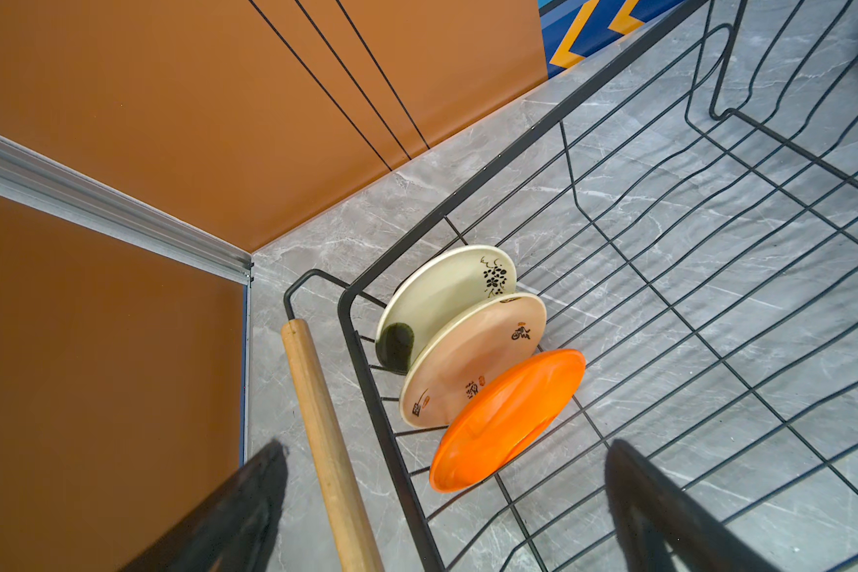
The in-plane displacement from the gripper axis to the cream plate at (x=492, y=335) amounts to 4.6 cm right and 9.9 cm down.
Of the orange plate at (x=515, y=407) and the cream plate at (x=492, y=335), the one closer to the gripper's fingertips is the orange plate.
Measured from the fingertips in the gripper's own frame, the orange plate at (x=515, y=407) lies 5.4 cm right, 10.9 cm down and 11.8 cm forward.
